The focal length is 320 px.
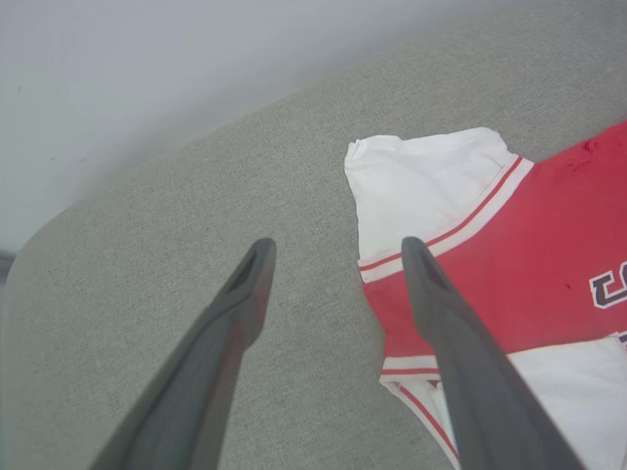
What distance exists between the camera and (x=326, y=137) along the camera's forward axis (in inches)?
12.70

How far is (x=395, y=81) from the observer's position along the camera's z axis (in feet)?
1.09

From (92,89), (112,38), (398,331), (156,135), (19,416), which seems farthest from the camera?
(156,135)

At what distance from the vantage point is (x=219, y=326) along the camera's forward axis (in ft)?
0.25

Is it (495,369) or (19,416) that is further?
(19,416)

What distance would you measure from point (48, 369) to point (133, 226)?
14.9 cm

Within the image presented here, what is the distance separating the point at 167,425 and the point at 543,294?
252 mm

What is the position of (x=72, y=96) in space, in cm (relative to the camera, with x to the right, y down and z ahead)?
(-32.6, -18.8, 45.5)

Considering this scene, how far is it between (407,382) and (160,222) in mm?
270

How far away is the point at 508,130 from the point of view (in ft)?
0.89

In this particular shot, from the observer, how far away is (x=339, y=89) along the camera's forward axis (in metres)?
0.35

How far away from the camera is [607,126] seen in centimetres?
24.8

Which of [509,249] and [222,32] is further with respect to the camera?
[222,32]

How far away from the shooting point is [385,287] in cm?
24.9

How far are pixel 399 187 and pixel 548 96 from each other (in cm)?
17.4

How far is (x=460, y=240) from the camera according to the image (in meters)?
0.25

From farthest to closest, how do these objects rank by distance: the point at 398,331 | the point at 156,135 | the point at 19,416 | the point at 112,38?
the point at 156,135, the point at 112,38, the point at 19,416, the point at 398,331

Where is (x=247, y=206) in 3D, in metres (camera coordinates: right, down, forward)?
(-0.061, -0.028, 0.313)

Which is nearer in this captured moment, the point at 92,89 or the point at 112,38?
the point at 112,38

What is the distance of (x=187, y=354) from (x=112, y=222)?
1.119ft

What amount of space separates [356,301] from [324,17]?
1.408 ft

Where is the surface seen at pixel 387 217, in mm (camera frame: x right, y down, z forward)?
(63, -16, 265)

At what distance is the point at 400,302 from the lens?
0.792 feet
